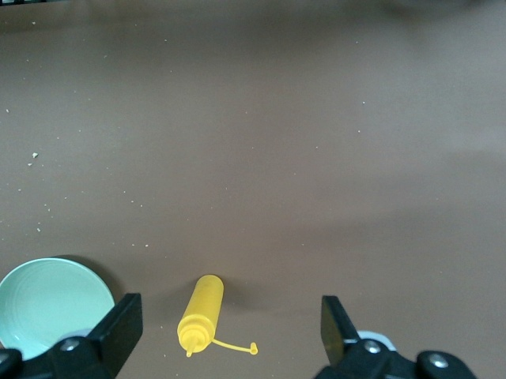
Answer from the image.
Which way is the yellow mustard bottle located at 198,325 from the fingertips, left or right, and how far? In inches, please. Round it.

Left: 2 inches

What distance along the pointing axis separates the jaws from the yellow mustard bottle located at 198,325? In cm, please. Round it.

20 centimetres

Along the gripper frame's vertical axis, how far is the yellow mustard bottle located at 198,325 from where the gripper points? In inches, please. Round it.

Down: 5 inches

